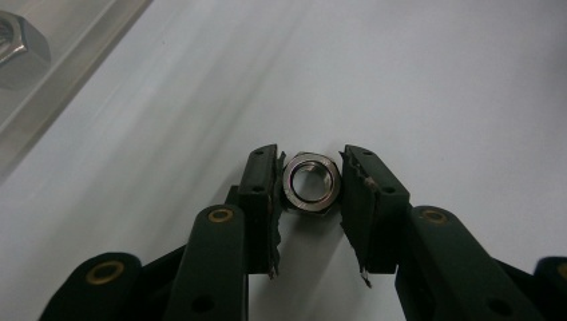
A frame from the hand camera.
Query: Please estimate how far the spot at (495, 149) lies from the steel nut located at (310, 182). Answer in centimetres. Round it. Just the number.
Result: 8
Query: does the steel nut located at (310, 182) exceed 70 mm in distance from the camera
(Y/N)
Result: Y
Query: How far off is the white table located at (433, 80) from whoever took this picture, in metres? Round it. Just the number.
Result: 0.13
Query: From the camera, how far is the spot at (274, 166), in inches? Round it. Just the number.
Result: 4
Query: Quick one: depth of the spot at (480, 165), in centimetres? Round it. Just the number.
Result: 12
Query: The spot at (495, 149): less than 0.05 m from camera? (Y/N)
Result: N
